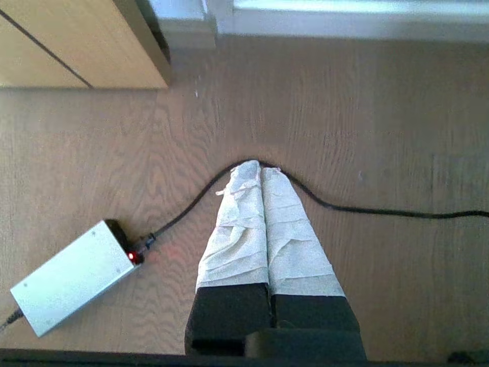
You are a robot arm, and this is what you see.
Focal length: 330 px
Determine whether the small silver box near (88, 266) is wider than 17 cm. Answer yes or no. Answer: no
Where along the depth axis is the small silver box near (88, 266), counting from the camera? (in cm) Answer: 55.4 cm
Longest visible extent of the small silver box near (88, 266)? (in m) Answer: 0.204 m
